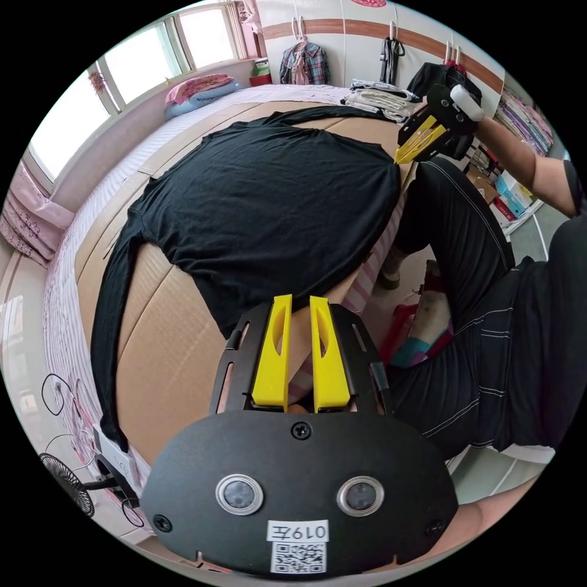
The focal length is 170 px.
Input: which one is more distant the spot at pixel (362,170) or the spot at pixel (307,266)
Output: Seen from the camera, of the spot at pixel (362,170) and the spot at pixel (307,266) the further one is the spot at pixel (362,170).
Input: which one is more distant the spot at pixel (276,222) or the spot at pixel (326,282)
Output: Seen from the camera, of the spot at pixel (276,222) and the spot at pixel (326,282) the further one is the spot at pixel (276,222).
Input: which one is more distant the spot at pixel (279,199) or the spot at pixel (219,154)
Output: Seen from the camera, of the spot at pixel (279,199) and the spot at pixel (219,154) the further one is the spot at pixel (219,154).
Input: What's the depth to the spot at pixel (393,302)?
Output: The photo places the spot at pixel (393,302) at a depth of 107.9 cm.
